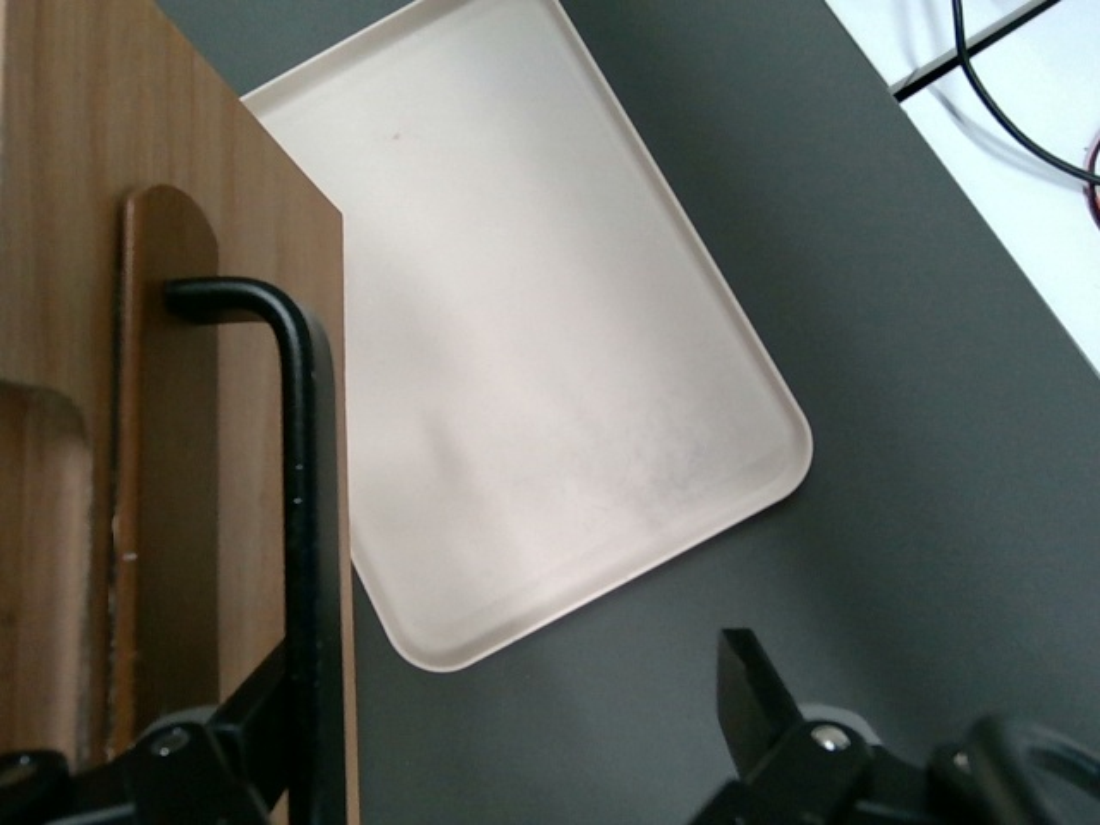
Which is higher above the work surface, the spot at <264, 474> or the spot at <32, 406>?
The spot at <32, 406>.
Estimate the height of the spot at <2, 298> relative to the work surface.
0.291 meters.
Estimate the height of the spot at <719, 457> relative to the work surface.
0.000 meters.
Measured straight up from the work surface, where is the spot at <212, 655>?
0.246 meters.
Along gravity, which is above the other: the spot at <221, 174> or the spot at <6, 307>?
The spot at <6, 307>.
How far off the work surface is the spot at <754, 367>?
0.000 meters.
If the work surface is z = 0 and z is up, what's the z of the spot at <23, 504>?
0.281 meters.
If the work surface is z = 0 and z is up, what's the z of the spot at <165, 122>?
0.254 meters.
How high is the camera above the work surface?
0.395 meters.
